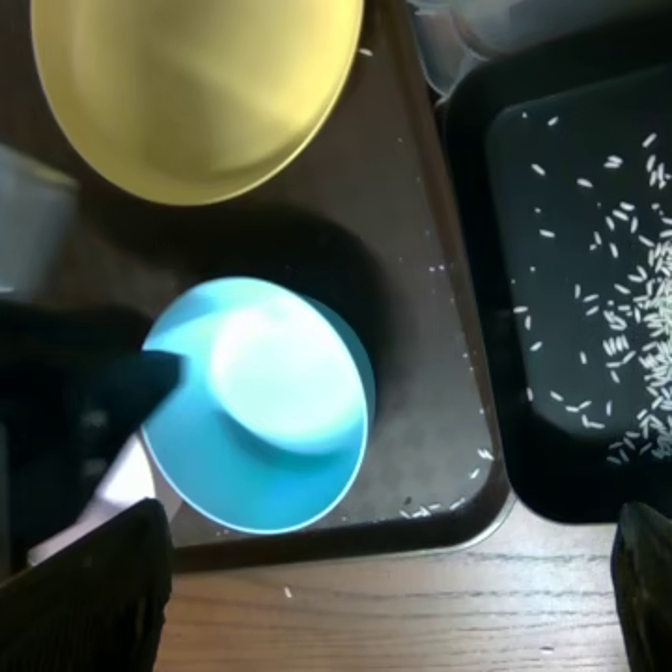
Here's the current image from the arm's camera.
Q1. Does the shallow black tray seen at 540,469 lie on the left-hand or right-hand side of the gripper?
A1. Right.

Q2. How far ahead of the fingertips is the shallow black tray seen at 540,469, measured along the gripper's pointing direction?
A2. Approximately 0.158 meters.

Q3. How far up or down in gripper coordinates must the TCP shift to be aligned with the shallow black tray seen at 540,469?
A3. Down by 0.103 meters.

